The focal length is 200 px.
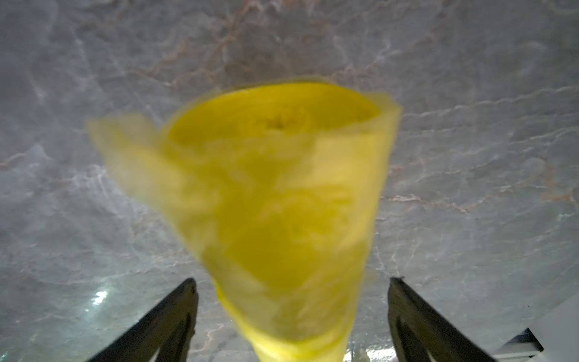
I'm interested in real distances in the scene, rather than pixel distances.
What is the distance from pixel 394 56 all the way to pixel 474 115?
42 millimetres

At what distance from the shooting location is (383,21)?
6.0 cm

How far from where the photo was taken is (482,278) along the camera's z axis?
0.145 metres

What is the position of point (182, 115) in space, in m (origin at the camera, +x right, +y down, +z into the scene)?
(-0.037, -0.020, 0.070)

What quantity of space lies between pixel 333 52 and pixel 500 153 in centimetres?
8.6

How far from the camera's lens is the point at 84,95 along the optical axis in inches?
2.56

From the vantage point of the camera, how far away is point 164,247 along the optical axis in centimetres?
10.5

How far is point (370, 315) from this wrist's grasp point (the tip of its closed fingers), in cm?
10.9

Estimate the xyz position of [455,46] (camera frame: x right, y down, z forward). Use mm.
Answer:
(53, -39, 65)

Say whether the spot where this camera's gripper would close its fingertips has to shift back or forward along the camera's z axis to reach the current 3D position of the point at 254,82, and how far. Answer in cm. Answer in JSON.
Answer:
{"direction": "back", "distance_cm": 2.9}

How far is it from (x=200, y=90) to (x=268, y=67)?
0.023 metres

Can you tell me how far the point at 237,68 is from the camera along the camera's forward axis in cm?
6.3

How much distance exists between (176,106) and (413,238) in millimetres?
130

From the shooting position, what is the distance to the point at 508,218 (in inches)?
4.39

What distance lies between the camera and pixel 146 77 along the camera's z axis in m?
0.063

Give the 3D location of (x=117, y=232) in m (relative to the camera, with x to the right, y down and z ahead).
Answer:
(-0.084, 0.025, 0.098)

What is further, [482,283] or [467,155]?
[482,283]

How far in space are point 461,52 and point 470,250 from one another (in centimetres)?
11.5

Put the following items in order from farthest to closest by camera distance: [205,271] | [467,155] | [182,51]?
[205,271] → [467,155] → [182,51]

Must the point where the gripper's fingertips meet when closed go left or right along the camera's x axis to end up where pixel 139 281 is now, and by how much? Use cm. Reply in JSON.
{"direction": "left", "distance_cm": 9.0}

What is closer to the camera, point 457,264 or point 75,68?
point 75,68

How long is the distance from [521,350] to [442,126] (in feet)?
1.180

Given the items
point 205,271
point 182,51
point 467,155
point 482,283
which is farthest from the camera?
point 482,283

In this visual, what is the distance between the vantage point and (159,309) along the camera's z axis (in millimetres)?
74

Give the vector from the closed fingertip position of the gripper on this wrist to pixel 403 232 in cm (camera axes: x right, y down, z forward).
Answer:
(6.2, -2.2, 1.6)

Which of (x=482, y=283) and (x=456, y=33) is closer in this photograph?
(x=456, y=33)

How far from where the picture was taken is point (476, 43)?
65mm
